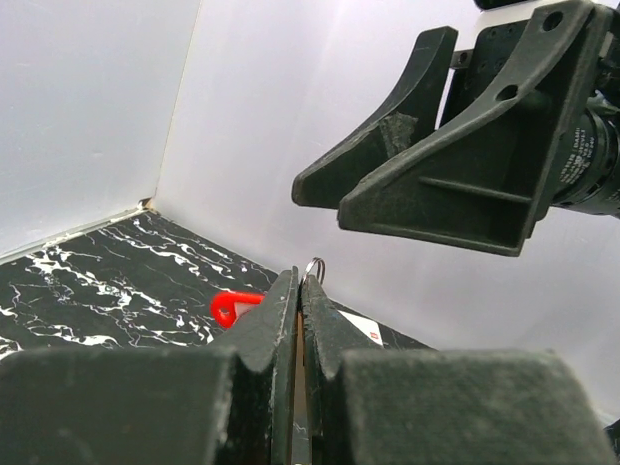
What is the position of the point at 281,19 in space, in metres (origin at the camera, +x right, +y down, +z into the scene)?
(-0.046, -0.347, 0.635)

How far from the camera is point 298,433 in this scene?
16.41 inches

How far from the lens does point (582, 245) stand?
23.95 inches

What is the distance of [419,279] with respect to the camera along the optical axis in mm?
694

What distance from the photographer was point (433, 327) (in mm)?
714

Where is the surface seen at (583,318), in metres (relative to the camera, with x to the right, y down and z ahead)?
(0.446, 0.140, 0.639)

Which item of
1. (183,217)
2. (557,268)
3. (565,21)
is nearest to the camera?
(565,21)

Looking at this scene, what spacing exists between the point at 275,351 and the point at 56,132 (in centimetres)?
58.4

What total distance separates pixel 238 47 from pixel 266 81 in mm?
76

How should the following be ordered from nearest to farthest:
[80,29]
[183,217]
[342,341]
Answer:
1. [342,341]
2. [80,29]
3. [183,217]

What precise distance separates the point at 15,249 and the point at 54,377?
61.2cm

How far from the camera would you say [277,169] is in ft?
2.32

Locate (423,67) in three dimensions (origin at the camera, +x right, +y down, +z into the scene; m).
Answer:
(0.058, -0.085, 0.202)

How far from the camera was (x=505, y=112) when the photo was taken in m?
0.15

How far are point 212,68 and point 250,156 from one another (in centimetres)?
16.8

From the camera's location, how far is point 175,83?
0.71 m

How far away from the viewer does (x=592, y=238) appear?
23.69 inches

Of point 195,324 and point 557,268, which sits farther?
point 557,268

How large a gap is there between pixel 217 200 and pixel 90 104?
276 millimetres

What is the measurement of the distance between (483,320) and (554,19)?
24.34 inches

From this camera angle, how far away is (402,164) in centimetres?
14.7

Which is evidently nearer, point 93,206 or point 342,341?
point 342,341

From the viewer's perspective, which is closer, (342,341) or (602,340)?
(342,341)
